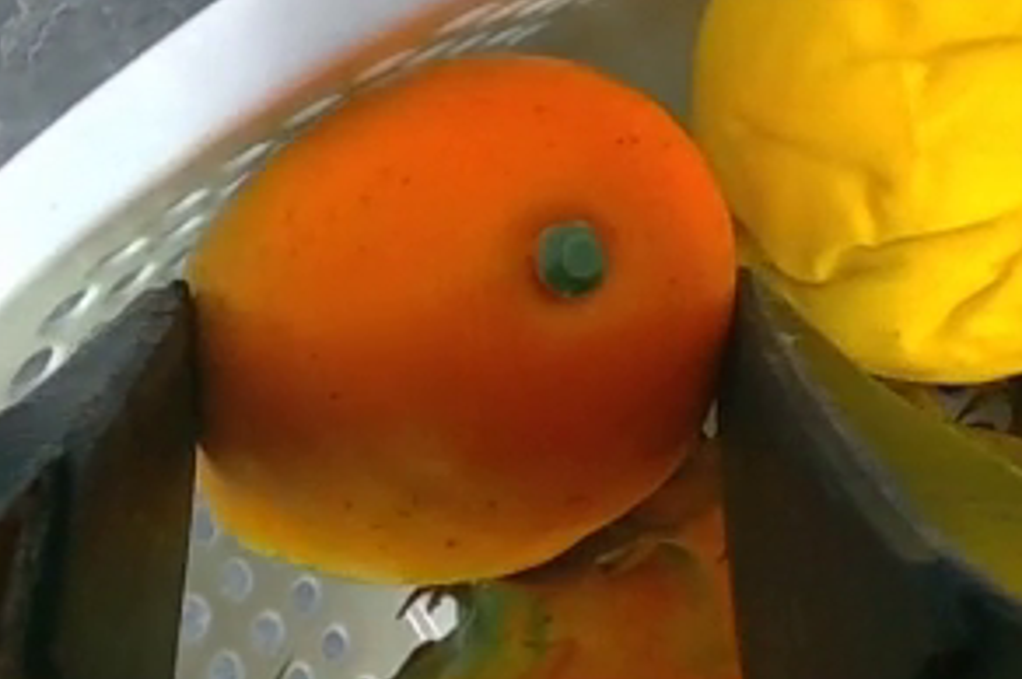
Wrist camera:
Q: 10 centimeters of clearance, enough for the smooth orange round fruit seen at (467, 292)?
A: Yes
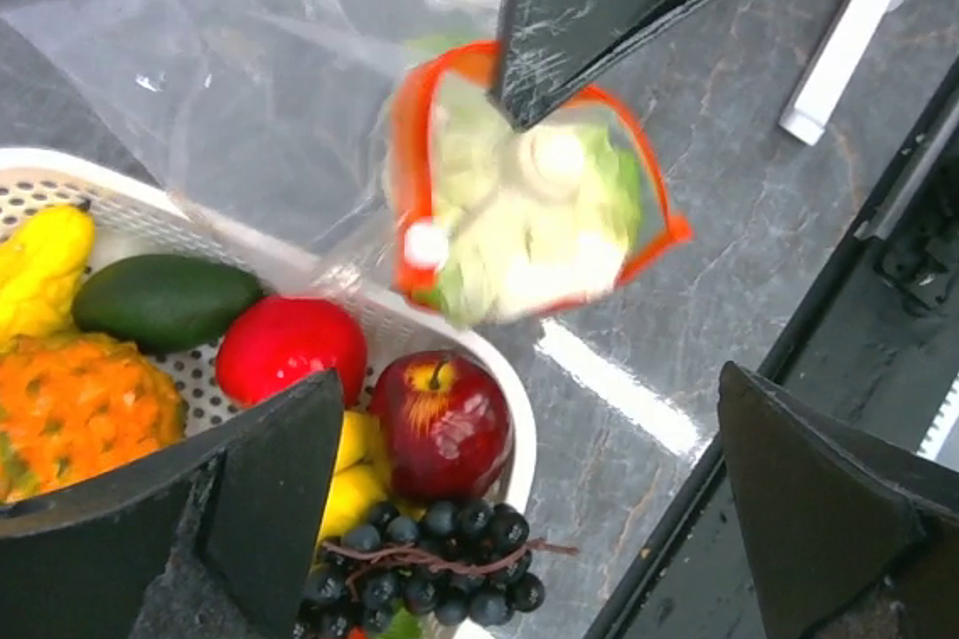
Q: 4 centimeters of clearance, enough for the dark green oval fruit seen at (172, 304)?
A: No
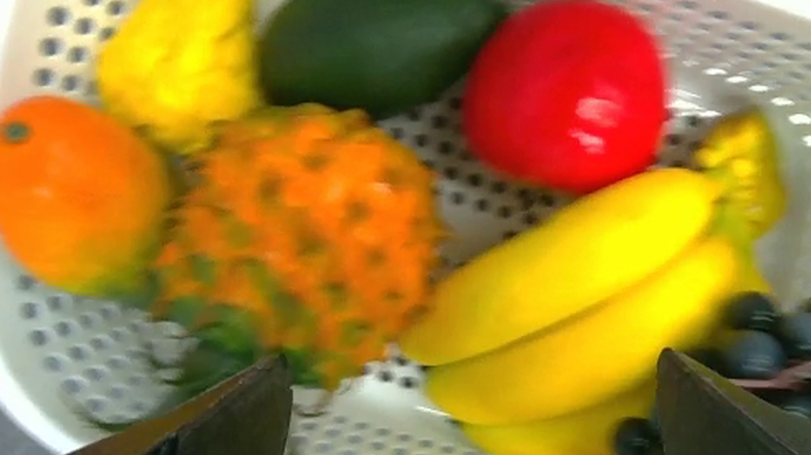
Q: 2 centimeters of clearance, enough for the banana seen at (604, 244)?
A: No
